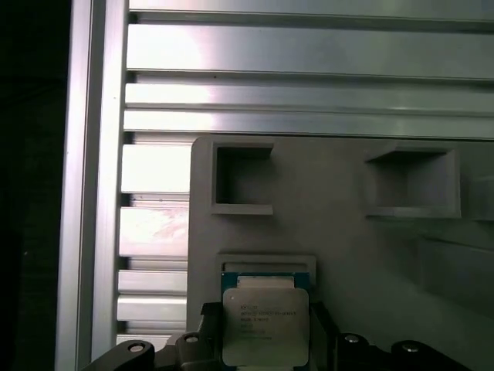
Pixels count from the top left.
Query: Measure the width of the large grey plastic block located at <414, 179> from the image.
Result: 4.9 cm
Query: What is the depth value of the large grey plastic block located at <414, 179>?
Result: 18.2 cm
